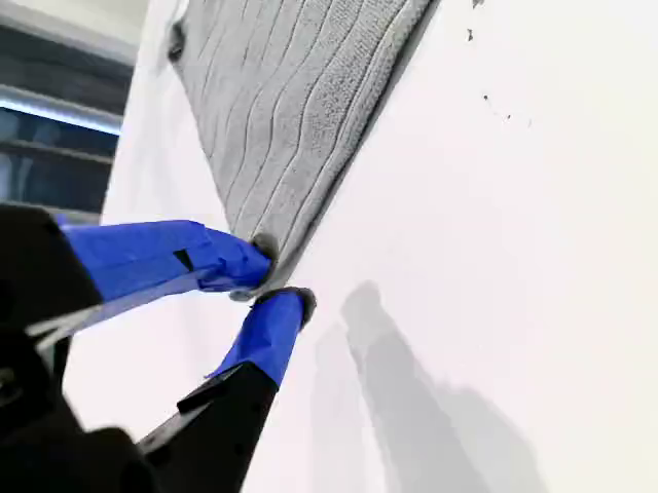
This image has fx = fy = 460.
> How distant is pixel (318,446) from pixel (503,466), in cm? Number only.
7.2
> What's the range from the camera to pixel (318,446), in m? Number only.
0.161
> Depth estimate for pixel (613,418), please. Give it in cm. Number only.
9.2
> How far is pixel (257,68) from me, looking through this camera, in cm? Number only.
22.8
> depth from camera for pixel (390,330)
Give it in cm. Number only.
14.1
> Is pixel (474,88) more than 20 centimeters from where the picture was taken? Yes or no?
No.
